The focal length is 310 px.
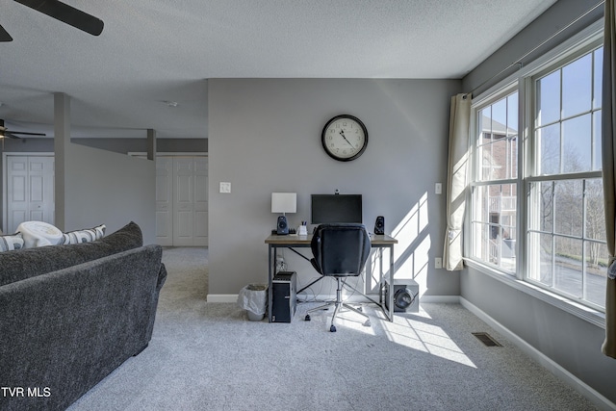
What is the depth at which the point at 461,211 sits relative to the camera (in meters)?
3.22

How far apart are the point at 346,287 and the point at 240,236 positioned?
4.28 feet

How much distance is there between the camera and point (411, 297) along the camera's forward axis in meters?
3.11

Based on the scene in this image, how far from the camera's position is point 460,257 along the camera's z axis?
326 cm

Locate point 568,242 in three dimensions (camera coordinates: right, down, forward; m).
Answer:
(1.70, 0.24, 2.05)

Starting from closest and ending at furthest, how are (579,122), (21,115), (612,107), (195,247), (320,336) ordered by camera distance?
(612,107) → (579,122) → (320,336) → (21,115) → (195,247)

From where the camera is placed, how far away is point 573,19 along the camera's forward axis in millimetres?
1937

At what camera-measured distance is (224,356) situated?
2.26 metres

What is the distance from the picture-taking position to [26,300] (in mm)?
1281

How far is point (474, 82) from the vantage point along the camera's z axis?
3.15 meters

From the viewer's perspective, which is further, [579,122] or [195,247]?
[195,247]

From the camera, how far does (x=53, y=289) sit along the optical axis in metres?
1.42

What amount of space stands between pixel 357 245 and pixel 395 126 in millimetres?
1518

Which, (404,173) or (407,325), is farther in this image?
(404,173)

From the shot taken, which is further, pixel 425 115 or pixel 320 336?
pixel 425 115

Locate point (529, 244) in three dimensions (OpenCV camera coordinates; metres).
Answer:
(1.70, 0.30, 2.42)

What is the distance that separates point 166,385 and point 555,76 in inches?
128

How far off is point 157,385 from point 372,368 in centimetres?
136

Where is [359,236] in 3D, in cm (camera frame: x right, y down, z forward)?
(44, 26, 266)

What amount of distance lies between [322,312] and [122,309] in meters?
1.80

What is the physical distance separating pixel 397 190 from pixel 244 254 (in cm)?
183

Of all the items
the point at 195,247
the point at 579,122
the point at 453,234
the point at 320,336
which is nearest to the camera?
the point at 579,122

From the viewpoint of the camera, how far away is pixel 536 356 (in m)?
2.19
